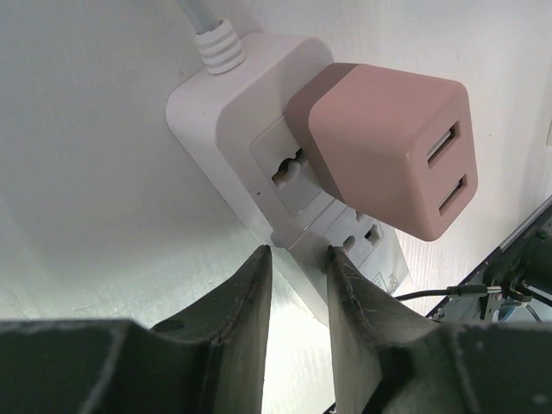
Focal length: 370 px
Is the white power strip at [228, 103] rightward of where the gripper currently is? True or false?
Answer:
false
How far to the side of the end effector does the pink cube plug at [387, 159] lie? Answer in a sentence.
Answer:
Laterally, the pink cube plug at [387, 159] lies away from the gripper tips by 2 cm to the right.
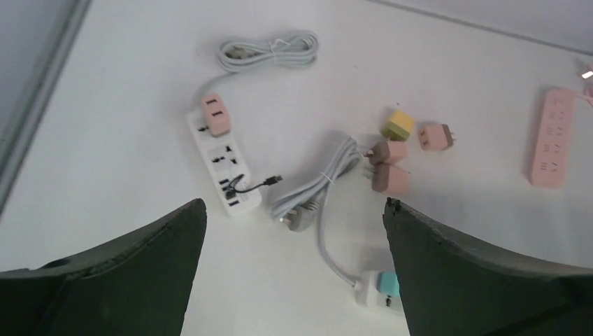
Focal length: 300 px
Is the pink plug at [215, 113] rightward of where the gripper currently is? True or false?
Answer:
false
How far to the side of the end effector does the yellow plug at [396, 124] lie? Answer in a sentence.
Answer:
Laterally, the yellow plug at [396, 124] lies away from the gripper tips by 16 cm to the right.
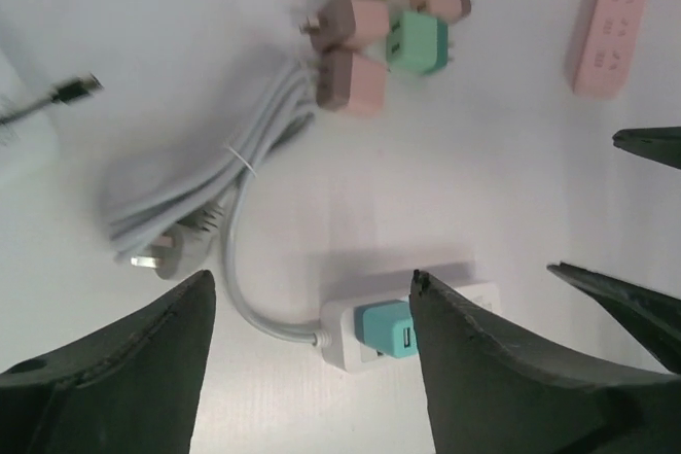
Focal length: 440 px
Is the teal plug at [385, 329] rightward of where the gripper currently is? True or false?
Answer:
true
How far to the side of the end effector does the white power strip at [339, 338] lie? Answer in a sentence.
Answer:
Laterally, the white power strip at [339, 338] lies away from the gripper tips by 2 cm to the right.
